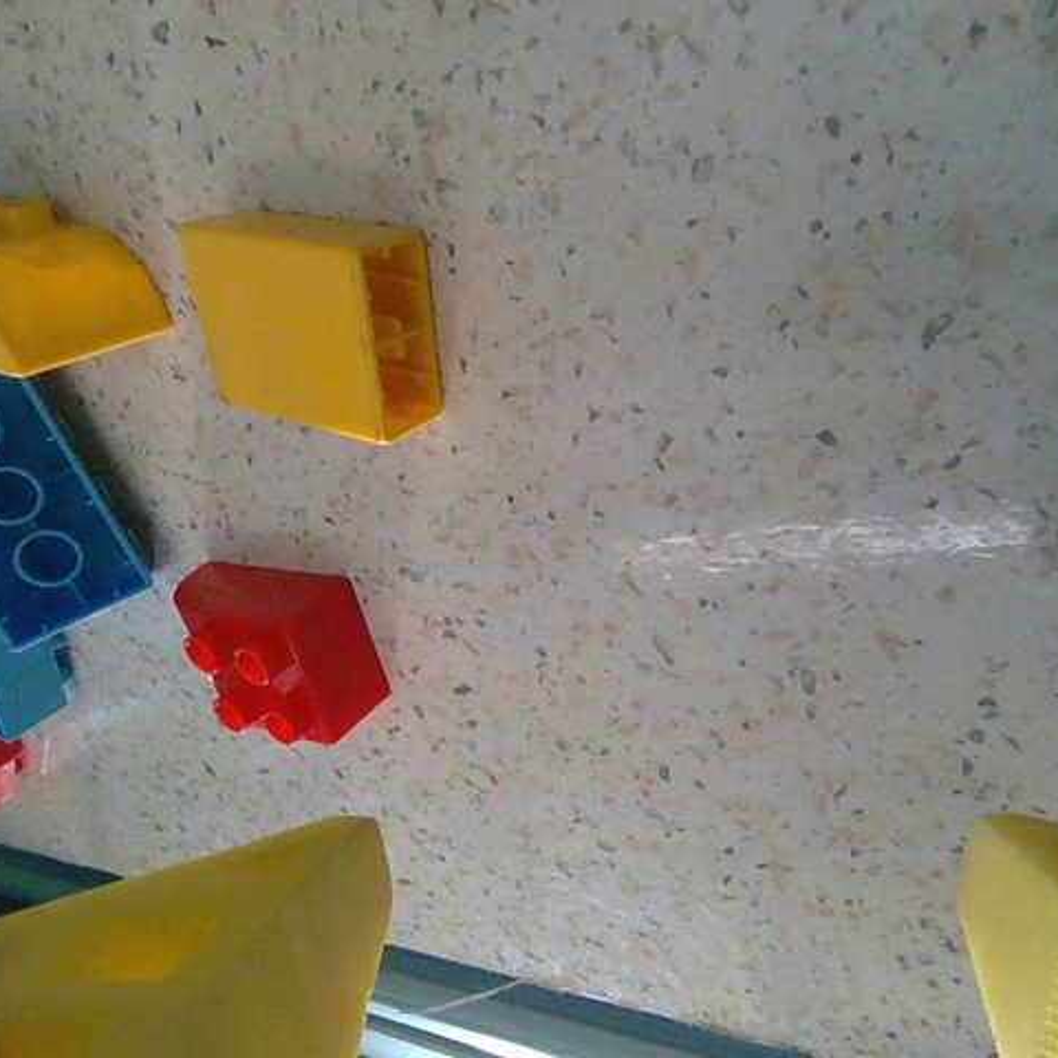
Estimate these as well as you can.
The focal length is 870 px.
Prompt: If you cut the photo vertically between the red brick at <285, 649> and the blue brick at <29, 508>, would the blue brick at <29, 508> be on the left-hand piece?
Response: yes

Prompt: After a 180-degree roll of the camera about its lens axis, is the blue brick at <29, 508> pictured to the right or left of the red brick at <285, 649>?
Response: right

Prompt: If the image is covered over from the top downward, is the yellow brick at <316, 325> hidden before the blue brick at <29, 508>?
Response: yes

